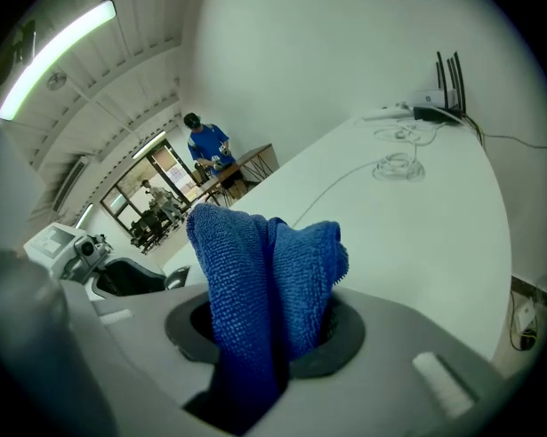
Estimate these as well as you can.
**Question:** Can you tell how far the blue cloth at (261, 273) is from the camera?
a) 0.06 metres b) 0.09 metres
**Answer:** a

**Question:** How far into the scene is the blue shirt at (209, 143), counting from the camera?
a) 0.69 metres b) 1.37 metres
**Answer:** b

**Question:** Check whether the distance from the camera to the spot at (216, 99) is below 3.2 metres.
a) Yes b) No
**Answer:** a

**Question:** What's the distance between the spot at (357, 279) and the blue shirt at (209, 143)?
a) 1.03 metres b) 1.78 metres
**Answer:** b

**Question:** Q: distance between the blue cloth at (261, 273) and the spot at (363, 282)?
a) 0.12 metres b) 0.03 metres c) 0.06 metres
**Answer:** a

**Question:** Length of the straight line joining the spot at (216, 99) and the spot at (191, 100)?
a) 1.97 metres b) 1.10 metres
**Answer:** b

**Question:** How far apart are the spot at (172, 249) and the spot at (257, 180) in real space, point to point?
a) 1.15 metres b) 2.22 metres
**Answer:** b

